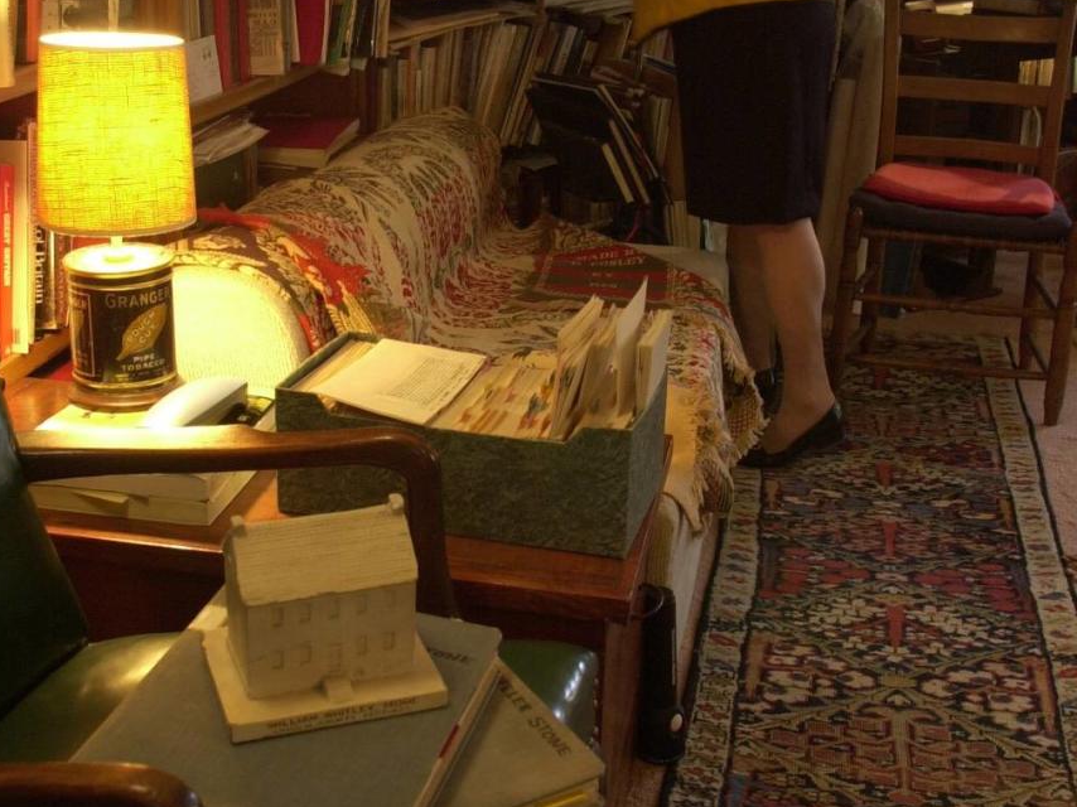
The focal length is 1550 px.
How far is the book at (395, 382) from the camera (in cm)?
169.6
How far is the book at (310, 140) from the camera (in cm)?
301.6
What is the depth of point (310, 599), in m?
1.24
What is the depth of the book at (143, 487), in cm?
167.3
